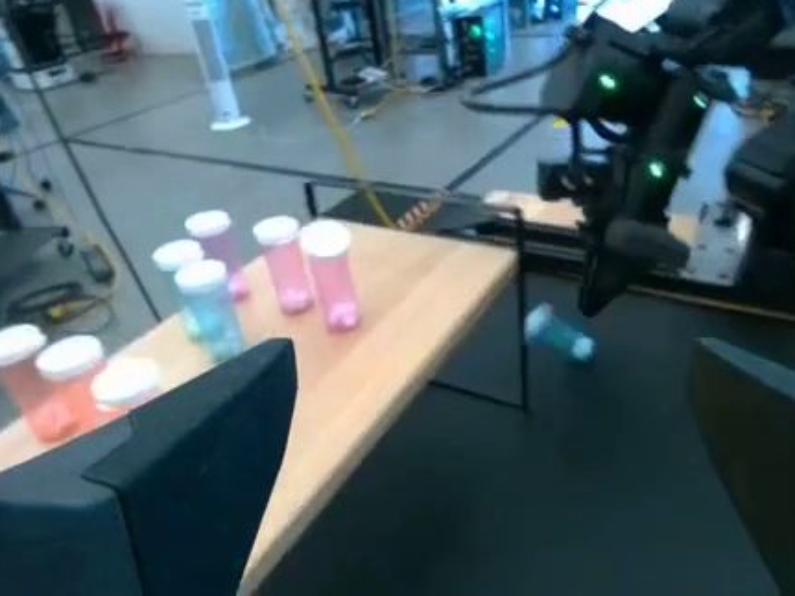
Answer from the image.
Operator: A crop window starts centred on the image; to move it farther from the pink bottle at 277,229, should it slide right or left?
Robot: right
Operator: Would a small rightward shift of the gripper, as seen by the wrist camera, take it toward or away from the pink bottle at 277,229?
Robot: away from
